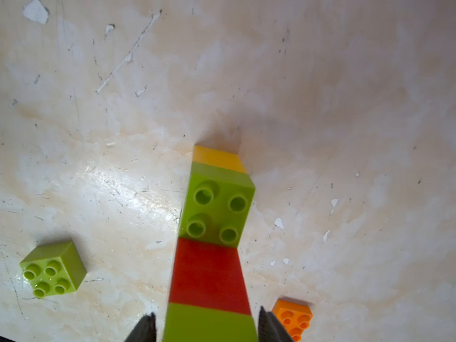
Direction to move the gripper sideways, toward the small green brick at (54, 269): left.
If the small green brick at (54, 269) were picked up and set down at the orange brick at (293, 313), it would have traveled across the image to the right.
